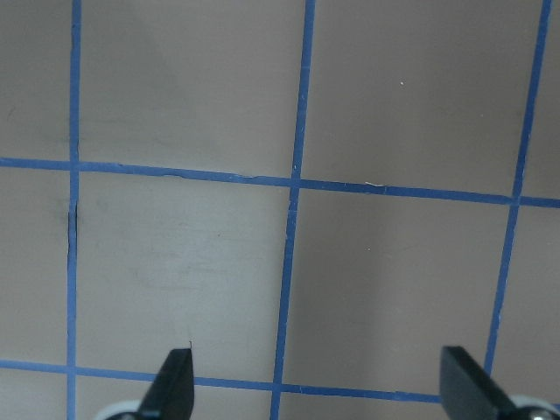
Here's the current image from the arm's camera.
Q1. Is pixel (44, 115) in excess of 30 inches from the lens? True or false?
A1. False

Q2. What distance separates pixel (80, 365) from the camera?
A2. I'd say 47.2 centimeters.

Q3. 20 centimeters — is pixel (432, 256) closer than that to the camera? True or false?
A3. False

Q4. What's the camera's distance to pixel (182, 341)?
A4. The camera is 46.7 centimeters from pixel (182, 341).

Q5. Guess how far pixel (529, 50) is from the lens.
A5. Around 42.1 centimeters.

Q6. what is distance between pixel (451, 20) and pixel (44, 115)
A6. Estimated: 44.0 centimeters.

